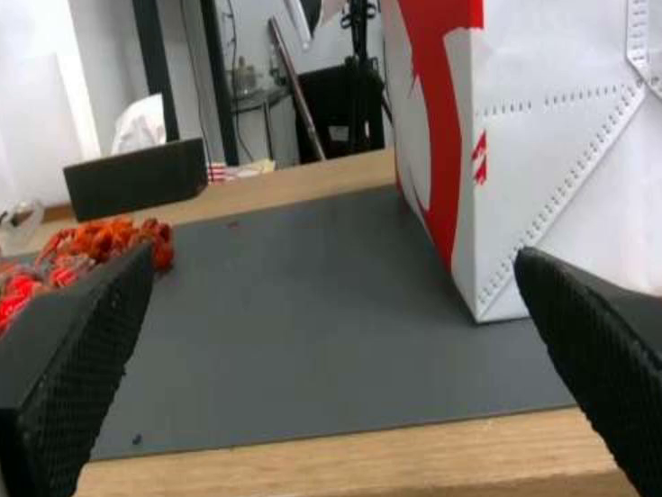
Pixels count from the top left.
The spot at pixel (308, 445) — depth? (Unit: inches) ~8.4 in
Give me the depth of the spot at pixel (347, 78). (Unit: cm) ~256.1 cm
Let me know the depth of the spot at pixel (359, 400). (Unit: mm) ~235 mm
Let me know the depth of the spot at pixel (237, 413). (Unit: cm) ~24.3 cm
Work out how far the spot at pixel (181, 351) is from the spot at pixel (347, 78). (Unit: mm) ~2398 mm
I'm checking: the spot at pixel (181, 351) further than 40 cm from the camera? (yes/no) No
